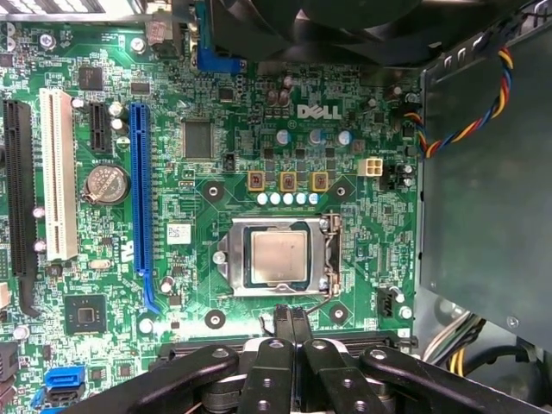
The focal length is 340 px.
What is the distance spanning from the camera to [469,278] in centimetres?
17.9

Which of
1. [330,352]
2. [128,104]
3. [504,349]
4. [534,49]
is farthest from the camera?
[504,349]

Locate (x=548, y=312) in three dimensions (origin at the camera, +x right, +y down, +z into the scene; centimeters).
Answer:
(10.9, 3.9, 13.4)

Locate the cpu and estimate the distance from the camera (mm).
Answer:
(279, 258), 198 mm

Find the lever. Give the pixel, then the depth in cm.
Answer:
[320,304], 20.9 cm

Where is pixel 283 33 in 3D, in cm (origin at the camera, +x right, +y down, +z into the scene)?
(0.4, -7.1, 13.4)

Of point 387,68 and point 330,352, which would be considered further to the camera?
point 387,68

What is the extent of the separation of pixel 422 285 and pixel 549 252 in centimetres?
9.6

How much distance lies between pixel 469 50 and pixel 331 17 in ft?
0.359

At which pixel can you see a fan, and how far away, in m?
(346,26), 0.115 m

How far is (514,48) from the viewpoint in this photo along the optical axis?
14.9 centimetres

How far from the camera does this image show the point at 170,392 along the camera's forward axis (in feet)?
0.287

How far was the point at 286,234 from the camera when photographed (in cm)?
19.7

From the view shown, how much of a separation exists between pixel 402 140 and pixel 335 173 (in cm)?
4.7

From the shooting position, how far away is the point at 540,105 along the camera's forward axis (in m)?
0.137

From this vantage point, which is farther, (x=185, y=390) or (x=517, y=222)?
(x=517, y=222)

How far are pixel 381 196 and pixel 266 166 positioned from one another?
0.239 feet

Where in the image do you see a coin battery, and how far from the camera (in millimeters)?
(104, 182), 182 millimeters

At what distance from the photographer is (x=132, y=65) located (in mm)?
185

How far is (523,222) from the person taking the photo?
0.477ft

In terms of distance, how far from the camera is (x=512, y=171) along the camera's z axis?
151 millimetres
